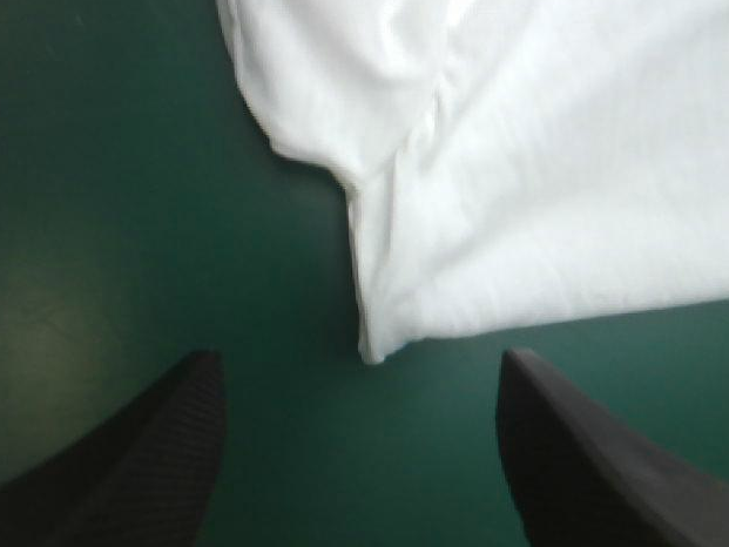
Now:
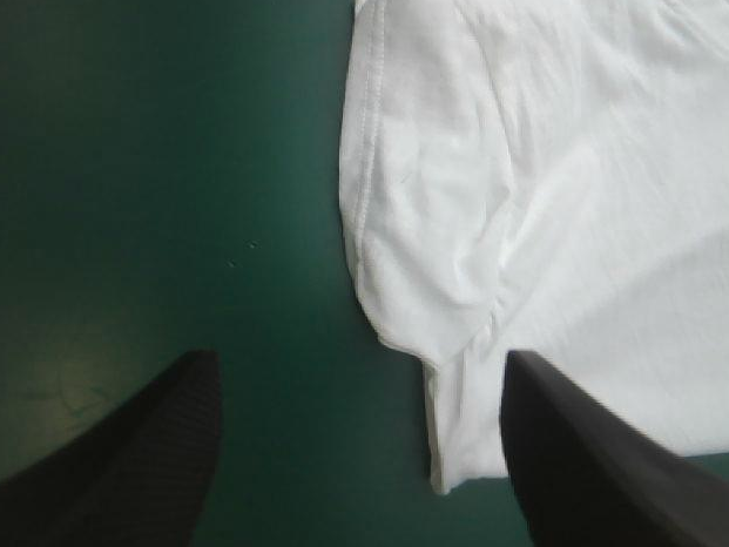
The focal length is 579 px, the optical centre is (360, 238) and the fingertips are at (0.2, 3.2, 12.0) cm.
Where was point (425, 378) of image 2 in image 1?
[347, 202]
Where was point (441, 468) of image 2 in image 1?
[368, 326]
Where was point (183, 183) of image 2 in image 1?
out of view
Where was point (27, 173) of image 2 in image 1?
out of view
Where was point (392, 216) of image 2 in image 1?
out of view
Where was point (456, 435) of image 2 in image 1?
[386, 276]
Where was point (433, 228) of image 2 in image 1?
out of view
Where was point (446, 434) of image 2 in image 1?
[372, 277]
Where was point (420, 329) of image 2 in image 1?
[330, 124]
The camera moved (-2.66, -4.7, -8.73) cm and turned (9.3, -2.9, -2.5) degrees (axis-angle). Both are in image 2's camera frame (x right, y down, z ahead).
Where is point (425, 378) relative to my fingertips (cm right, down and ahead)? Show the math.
Match in image 1: (347, 202)
Lens distortion: small
Corrected for the turn = (347, 202) rotated by (-9.3, 2.9, 2.5) degrees = (376, 296)
Parallax in y = 296 − 378 = -82 px
Pixels from centre = 296 − 238 = 58 px
Depth = (focal length × move down − pixels from centre × move ahead) / parallax = (579 × (-4.7) − 58 × (-8.73)) / (-82) = (-2721.3 − (-506.34)) / (-82) = -2214.96 / (-82) = 27.0 cm
Right of the camera = (x − centre x) × depth / focal length = (425 − 360) × 27.0 / 579 = 3.0 cm
Down from the camera = (y − centre y) × depth / focal length = (378 − 238) × 27.0 / 579 = 6.5 cm
Offset = (right, down, depth) − fingertips = (3.0, 6.5, 27.0) − (0.2, 3.2, 12.0) = (2.8, 3.3, 15.0) cm
Between the fingers? no
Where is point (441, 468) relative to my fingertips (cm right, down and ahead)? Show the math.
Match in image 1: (368, 326)
Lens distortion: small
Corrected for the turn = (368, 326) rotated by (-9.3, 2.9, 2.5) degrees = (392, 427)
Parallax in x = 392 − 441 = -49 px
Pixels from centre = 392 − 360 = 32 px
Depth = (focal length × move right − pixels from centre × move ahead) / parallax = (579 × (-2.66) − 32 × (-8.73)) / (-49) = (-1540.14 − (-279.36)) / (-49) = -1260.78 / (-49) = 25.7 cm
Right of the camera = (x − centre x) × depth / focal length = (441 − 360) × 25.7 / 579 = 3.6 cm
Down from the camera = (y − centre y) × depth / focal length = (468 − 238) × 25.7 / 579 = 10.2 cm
Offset = (right, down, depth) − fingertips = (3.6, 10.2, 25.7) − (0.2, 3.2, 12.0) = (3.4, 7.0, 13.7) cm
Between the fingers? no
